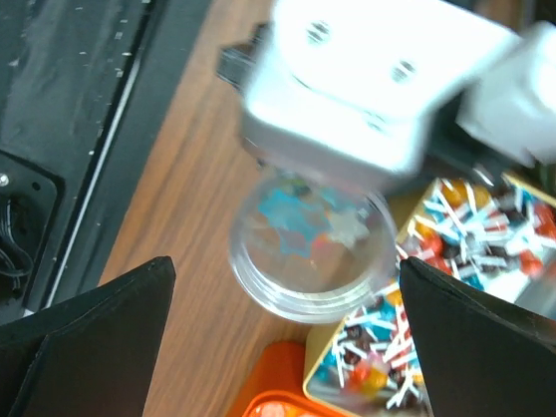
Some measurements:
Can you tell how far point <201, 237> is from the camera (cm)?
28.9
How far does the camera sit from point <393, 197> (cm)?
25.7
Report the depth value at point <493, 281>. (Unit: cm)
25.9
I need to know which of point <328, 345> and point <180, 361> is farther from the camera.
point <180, 361>
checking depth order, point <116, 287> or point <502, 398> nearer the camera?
point <502, 398>
